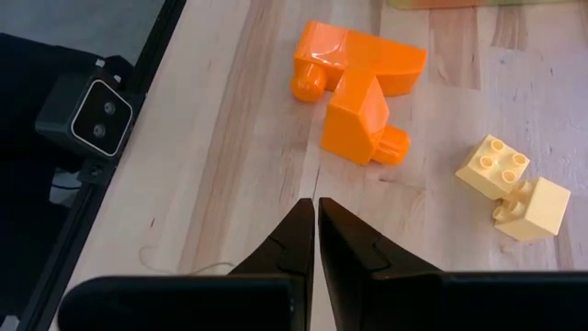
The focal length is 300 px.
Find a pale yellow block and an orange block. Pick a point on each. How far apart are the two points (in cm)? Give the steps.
Pale yellow block: pixel (494, 165), depth ≈ 20.0 cm
Orange block: pixel (364, 141), depth ≈ 19.2 cm
Offset across the image ≈ 9.1 cm
Depth offset = 20.0 − 19.2 = 0.8 cm
Total distance = √(offset across the image² + depth offset²) = √(9.1² + 0.8²) = 9.1 cm
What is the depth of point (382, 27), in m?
0.27
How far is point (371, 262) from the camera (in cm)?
6.2
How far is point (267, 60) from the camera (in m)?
0.26
